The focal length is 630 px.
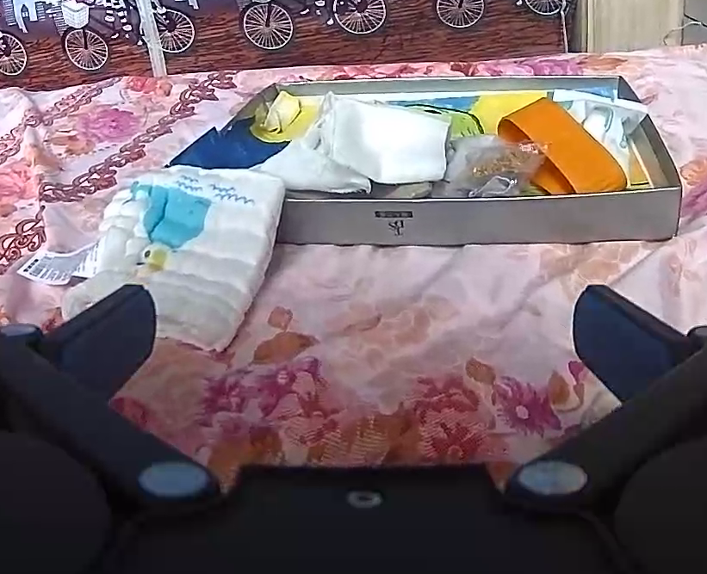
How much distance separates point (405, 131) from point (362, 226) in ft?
0.25

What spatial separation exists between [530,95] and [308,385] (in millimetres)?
398

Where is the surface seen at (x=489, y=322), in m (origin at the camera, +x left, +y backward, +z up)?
(-0.072, -0.340, -0.020)

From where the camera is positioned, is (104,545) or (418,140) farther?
(418,140)

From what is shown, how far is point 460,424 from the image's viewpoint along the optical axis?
0.28 m

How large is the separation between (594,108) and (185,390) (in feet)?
1.15

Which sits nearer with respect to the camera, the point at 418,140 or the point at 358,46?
the point at 418,140

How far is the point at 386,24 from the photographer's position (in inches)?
44.62

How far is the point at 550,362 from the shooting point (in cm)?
30.7

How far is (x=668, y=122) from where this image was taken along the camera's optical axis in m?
0.51

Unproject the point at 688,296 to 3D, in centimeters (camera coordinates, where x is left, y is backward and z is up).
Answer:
(-18.7, -32.8, -1.3)

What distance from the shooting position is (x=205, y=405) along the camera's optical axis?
12.26 inches

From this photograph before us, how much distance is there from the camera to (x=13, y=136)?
2.092 ft

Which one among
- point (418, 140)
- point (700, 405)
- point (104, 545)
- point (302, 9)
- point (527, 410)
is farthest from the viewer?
point (302, 9)

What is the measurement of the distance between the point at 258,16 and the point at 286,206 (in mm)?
833

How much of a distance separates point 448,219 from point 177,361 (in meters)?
0.18

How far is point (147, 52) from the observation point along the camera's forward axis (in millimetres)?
1148

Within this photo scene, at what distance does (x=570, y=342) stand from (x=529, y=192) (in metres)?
0.12

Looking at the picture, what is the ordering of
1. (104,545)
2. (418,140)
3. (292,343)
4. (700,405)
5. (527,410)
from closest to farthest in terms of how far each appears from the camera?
(104,545)
(700,405)
(527,410)
(292,343)
(418,140)

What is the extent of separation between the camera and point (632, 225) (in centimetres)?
37.3

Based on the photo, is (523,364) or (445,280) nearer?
(523,364)

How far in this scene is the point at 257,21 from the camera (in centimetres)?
111.0

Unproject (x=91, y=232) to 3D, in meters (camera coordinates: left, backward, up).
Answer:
(0.200, -0.463, 0.035)
